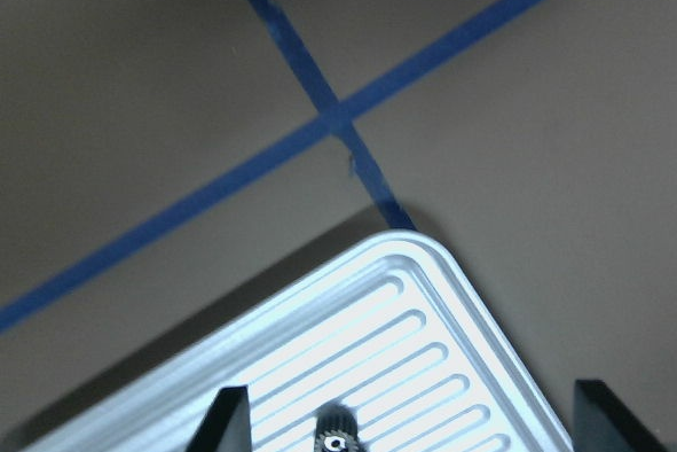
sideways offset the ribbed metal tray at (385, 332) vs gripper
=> 0.4 cm left
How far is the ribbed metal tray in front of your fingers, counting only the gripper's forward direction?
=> approximately 9.0 cm
